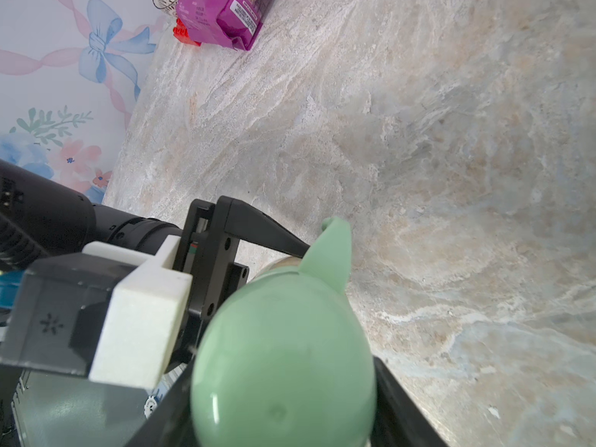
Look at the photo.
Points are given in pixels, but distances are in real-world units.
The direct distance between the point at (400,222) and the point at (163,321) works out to 24.0 cm.
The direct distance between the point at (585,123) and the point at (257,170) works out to 32.8 cm.
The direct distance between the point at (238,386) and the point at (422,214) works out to 24.2 cm.
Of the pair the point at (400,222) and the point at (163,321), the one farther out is the point at (400,222).
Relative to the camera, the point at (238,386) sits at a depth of 6.4 cm.
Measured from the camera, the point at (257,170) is 36.8 cm away.
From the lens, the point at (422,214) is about 25.8 cm away.
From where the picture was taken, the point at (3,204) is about 11.5 cm away.
